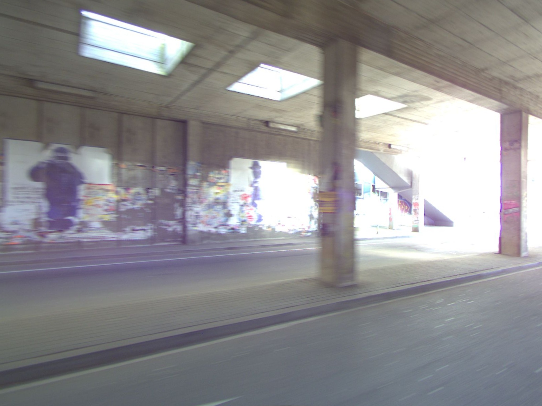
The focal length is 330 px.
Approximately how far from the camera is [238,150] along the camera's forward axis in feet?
45.7

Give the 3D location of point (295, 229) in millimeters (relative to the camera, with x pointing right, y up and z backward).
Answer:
(1148, -1179, -15414)

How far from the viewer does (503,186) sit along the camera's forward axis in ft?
31.4

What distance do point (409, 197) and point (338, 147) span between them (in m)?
21.2

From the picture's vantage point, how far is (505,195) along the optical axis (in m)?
9.52

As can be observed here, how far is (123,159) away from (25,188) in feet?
9.28

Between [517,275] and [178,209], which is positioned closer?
[517,275]

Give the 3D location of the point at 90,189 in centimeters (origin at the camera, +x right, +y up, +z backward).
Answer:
(-586, 41, -1118)

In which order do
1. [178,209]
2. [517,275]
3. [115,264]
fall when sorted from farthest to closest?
1. [178,209]
2. [115,264]
3. [517,275]

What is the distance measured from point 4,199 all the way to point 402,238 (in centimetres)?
1486

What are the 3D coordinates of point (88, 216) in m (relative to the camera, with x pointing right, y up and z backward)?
(-5.90, -0.41, -11.17)

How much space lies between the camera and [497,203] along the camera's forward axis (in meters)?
9.85

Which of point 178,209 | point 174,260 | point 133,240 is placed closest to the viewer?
point 174,260

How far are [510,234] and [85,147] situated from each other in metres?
13.3

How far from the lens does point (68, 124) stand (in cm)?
1089

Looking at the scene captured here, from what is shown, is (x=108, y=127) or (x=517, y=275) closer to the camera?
(x=517, y=275)

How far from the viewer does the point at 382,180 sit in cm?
2155

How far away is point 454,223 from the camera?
81.7ft

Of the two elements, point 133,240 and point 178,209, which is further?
point 178,209

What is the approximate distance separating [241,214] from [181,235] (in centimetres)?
259

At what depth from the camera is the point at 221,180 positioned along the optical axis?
13487 millimetres

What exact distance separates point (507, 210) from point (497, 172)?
1.18 m

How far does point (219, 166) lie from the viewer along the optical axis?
1340cm
